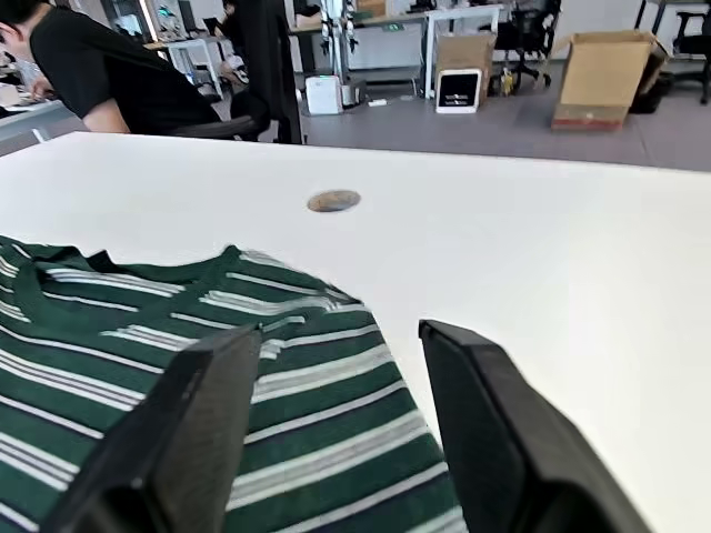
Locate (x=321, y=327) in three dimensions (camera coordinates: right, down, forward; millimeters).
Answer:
(-19, 22, 197)

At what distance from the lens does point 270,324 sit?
0.203 metres

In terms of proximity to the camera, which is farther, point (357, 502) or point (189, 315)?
point (189, 315)

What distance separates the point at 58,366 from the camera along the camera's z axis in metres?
0.194

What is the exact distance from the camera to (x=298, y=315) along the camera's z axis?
0.677 feet

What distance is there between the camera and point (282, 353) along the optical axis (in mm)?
185

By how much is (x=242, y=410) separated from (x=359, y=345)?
0.102 metres

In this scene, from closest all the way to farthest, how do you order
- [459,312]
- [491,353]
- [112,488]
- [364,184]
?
[112,488], [491,353], [459,312], [364,184]

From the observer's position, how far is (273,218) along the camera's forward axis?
319 millimetres

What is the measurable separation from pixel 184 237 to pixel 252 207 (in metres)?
0.070

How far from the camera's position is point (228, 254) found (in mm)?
266

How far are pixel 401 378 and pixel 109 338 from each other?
17.9 centimetres

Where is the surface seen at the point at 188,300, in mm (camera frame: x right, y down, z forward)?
(-112, 7, 228)

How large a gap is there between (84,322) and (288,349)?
0.477 ft

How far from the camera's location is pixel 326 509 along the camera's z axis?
0.419 ft

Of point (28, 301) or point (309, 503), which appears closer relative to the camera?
point (309, 503)

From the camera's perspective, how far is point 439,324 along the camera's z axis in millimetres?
96

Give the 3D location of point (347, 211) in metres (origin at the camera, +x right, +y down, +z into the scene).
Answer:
(-0.006, -0.072, 0.310)

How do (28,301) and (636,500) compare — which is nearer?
(636,500)

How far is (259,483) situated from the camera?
0.137 meters

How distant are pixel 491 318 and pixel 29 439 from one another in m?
0.249

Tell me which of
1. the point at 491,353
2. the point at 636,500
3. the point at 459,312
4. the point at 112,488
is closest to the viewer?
the point at 112,488
